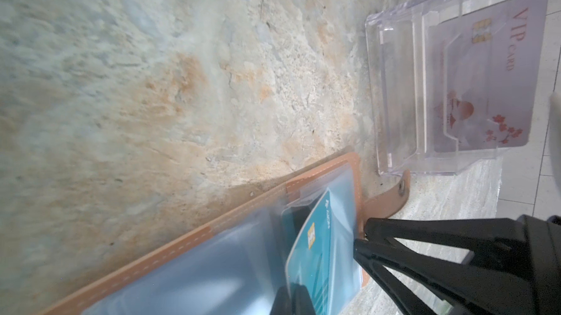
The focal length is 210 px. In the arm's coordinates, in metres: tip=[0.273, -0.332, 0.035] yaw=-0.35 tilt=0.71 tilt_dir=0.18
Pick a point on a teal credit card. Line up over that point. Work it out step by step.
Teal credit card: pixel (308, 262)
Where the gripper would land: (270, 272)
Gap right in the image ≈ 0.014 m
Gap up in the image ≈ 0.005 m
Image right, in the arm's axes = (cos(yaw), sin(yaw)) = (cos(-0.35), sin(-0.35)) = (0.939, -0.343)
Image up, in the arm's axes = (-sin(yaw), cos(yaw)) = (0.343, 0.939)
Move = gap right · image right + gap up · image up = 0.014 · (0.939, -0.343) + 0.005 · (0.343, 0.939) = (0.015, 0.000) m
Target = tip + move = (0.273, -0.332) + (0.015, 0.000) = (0.288, -0.332) m
Distance to move = √(0.015² + 0.000²) = 0.015 m
Lined up already (within 0.02 m)? 0.015 < 0.02, so yes
